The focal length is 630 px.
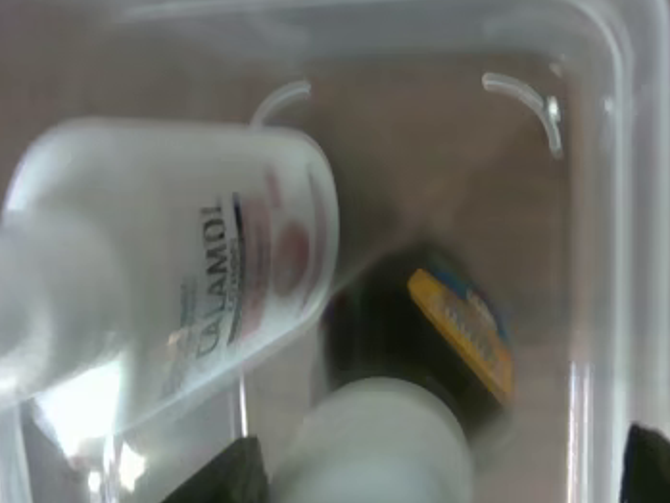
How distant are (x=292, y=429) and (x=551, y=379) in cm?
9.1

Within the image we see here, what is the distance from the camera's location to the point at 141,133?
0.12 meters

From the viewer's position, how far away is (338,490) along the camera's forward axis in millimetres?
91

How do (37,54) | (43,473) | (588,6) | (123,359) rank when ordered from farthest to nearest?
(43,473), (37,54), (588,6), (123,359)

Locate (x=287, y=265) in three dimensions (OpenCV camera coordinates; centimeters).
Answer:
(-1.1, 0.3, 15.3)

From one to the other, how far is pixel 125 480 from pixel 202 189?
16.5 cm

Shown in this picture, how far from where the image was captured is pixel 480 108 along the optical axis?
18.5cm

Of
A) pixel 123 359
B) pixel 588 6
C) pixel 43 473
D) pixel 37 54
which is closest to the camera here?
pixel 123 359

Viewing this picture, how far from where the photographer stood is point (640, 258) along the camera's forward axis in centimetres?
17.6

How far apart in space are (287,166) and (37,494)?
0.19 metres

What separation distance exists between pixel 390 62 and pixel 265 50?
0.136 feet

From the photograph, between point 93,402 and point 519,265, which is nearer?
point 93,402

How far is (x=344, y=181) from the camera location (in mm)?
202

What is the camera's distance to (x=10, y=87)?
238 millimetres

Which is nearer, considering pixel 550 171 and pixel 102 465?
pixel 550 171

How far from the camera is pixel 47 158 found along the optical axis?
0.11 m

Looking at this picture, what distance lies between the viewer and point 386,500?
89mm

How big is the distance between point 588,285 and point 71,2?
196mm

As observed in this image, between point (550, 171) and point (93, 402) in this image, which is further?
point (550, 171)

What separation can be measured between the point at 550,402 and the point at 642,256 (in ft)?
0.18

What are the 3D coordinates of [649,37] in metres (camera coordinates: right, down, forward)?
(0.090, -0.061, 0.167)

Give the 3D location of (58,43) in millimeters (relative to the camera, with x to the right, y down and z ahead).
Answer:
(-94, -72, 228)

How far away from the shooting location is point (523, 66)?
0.588 feet
